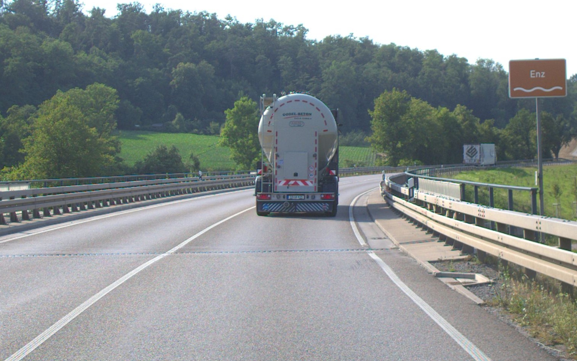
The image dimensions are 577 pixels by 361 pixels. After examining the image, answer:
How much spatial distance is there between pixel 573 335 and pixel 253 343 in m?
2.78

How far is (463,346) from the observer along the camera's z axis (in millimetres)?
11079

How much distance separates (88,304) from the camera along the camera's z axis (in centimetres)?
1398

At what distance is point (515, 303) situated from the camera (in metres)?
14.3

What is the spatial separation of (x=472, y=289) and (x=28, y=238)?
1239 cm

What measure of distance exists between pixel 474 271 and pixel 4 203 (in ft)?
50.1

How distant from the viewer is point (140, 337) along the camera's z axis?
11464 mm

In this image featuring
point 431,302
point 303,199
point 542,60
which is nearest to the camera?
point 431,302

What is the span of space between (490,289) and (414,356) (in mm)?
5741

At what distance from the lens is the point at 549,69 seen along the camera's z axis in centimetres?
2086

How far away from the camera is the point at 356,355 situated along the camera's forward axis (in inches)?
415

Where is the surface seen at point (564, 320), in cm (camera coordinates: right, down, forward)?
(259, 130, 1240)

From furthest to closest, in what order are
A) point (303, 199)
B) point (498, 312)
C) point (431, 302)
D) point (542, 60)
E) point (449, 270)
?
1. point (303, 199)
2. point (542, 60)
3. point (449, 270)
4. point (431, 302)
5. point (498, 312)

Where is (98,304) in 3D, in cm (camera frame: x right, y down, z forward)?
(-203, 132, 1409)

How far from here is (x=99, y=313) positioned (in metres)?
13.2

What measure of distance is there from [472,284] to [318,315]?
152 inches

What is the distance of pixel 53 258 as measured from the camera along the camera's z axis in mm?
20557

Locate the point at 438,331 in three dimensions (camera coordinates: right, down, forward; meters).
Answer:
(1.37, 1.37, 12.07)

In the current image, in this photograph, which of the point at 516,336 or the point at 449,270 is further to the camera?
the point at 449,270

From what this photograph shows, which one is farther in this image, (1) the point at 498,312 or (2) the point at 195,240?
(2) the point at 195,240

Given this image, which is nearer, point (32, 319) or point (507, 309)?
point (32, 319)

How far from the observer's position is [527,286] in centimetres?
1655

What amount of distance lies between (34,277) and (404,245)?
1015 cm
